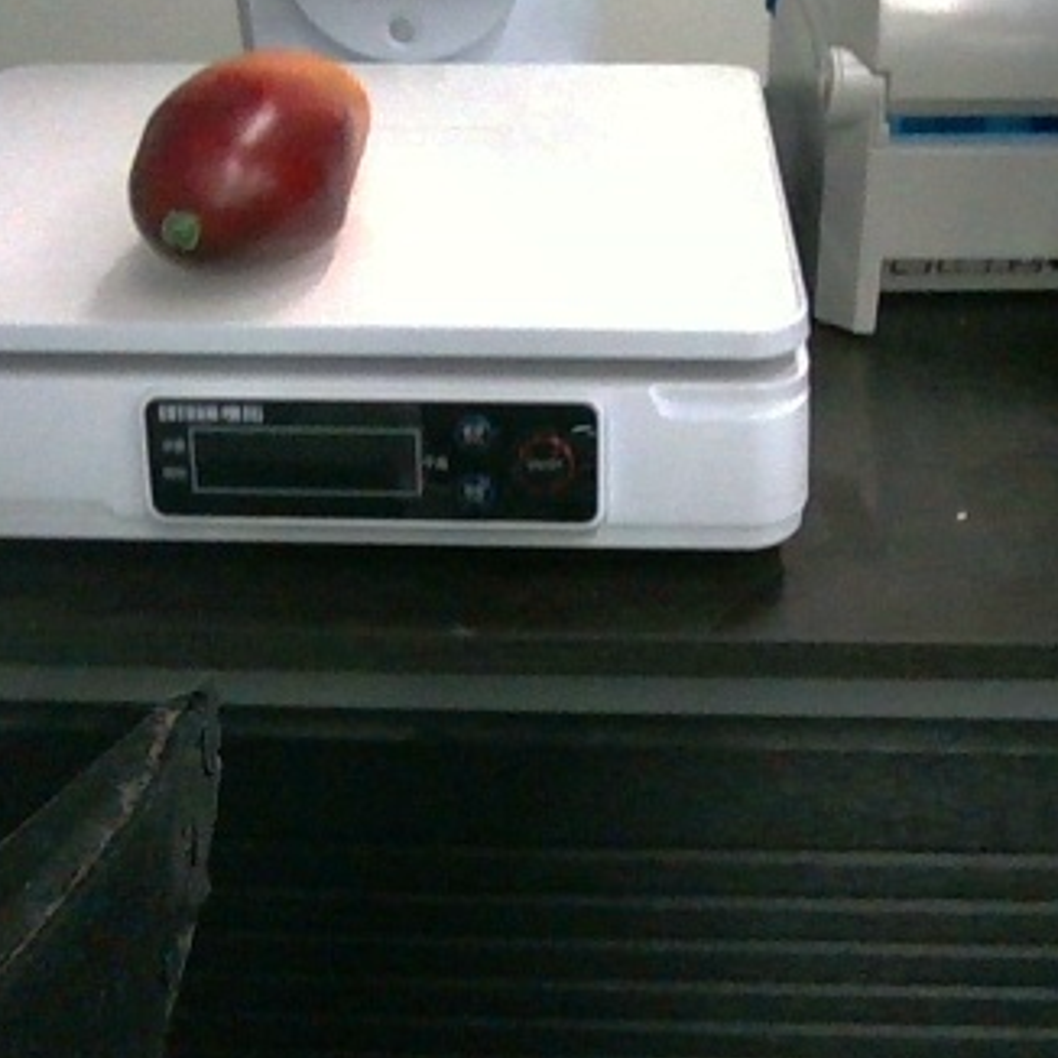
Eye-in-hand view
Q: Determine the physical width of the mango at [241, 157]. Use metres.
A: The mango at [241, 157]: about 0.066 metres.
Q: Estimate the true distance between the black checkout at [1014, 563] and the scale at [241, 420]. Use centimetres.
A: Looks like 24.5 centimetres.
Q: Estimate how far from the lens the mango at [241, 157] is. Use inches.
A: Close to 14.4 inches.
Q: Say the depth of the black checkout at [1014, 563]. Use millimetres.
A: I'd say 422 millimetres.
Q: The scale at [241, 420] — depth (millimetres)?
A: Looks like 378 millimetres.
